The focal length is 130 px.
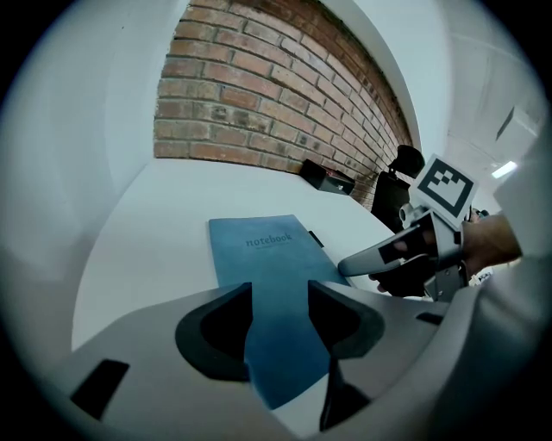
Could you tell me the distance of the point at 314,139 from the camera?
1.608ft

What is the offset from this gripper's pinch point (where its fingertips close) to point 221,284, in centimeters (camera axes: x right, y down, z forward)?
(-6.4, 1.2, 0.5)

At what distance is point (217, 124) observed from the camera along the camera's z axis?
1.039 feet

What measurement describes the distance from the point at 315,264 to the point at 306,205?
195 millimetres

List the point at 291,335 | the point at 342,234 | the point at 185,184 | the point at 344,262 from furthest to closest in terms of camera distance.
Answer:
the point at 342,234 > the point at 185,184 > the point at 344,262 > the point at 291,335

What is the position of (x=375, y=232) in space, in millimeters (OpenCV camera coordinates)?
(314, 45, 364)

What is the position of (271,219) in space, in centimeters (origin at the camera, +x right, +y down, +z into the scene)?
(-1.2, 0.0, 22.1)

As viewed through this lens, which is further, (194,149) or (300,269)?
(194,149)

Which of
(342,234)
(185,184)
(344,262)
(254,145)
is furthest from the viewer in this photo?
(254,145)

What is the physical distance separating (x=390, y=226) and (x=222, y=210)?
3.468 ft

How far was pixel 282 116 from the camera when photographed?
381 millimetres

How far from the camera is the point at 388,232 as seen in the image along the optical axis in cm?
41.7

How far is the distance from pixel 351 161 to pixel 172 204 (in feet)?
2.796

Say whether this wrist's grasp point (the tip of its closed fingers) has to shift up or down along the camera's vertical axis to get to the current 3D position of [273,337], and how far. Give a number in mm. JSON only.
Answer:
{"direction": "down", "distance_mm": 49}

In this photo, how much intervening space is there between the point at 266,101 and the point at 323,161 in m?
0.379

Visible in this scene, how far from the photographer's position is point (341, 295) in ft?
0.229

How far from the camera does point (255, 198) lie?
0.278 meters

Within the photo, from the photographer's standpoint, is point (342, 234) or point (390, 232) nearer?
point (342, 234)

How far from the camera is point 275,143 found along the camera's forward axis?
1.435 ft

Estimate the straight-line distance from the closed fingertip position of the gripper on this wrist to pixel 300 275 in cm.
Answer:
4.8

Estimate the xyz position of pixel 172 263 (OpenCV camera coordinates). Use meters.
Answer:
(-0.115, 0.049, 0.114)

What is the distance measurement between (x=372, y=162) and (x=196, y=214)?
1.088 meters

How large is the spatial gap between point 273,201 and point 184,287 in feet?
0.773

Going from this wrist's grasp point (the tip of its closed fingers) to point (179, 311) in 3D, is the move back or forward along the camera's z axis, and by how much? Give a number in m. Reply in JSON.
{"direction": "back", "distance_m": 0.058}

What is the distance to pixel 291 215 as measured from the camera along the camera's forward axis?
25.1 centimetres

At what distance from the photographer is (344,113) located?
1.498ft
